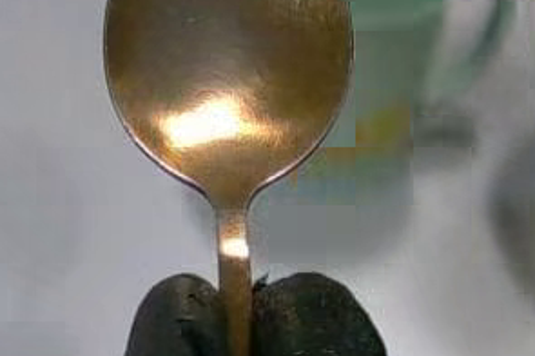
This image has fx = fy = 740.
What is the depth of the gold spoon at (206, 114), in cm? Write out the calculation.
Physical span ≈ 3.6 cm
Edge pixels: (107, 83), (316, 150)
Span in the image = √((316 − 107)² + (150 − 83)²) = 219 px
Depth = focal length × physical span ÷ span in the image = 740 × 3.6 ÷ 219 = 12.2 cm
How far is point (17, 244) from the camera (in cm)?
25.5
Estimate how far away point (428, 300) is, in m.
0.236
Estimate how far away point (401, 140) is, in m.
0.278
